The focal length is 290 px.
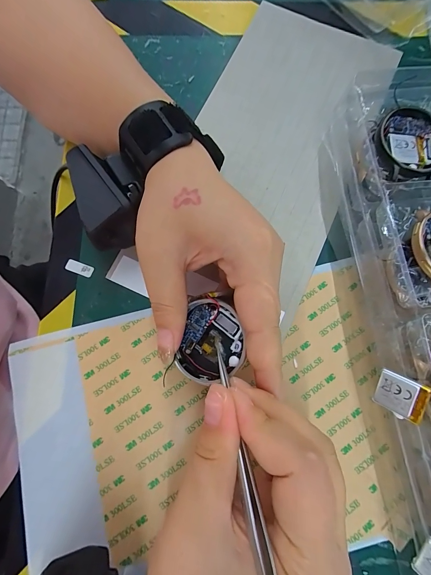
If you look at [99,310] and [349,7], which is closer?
[99,310]

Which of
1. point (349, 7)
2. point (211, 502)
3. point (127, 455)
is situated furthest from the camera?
point (349, 7)

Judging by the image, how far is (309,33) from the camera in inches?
9.90

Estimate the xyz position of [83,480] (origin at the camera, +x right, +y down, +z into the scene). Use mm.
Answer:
(-81, 119, 176)

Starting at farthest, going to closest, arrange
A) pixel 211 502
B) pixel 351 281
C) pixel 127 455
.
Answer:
pixel 351 281
pixel 127 455
pixel 211 502

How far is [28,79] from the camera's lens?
0.679 feet

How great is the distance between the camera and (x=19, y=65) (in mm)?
205

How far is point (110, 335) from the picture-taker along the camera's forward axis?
197 mm

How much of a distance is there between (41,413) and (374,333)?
22.2 cm

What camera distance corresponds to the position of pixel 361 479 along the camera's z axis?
172 mm

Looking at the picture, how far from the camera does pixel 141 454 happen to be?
0.18 metres

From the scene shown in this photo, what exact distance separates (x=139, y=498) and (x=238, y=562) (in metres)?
0.09

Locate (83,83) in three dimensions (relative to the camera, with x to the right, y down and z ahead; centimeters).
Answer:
(-8.2, -12.7, 18.9)

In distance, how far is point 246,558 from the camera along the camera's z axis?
0.340 feet

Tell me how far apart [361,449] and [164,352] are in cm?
13.9

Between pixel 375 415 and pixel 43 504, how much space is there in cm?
21.2

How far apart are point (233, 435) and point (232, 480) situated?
0.055 feet

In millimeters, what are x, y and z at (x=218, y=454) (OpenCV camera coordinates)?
(2, 67, 114)

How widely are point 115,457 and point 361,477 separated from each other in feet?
0.50

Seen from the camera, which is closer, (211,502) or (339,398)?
(211,502)

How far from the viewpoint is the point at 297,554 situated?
3.75 inches

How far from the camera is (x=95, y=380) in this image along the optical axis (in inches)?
7.48
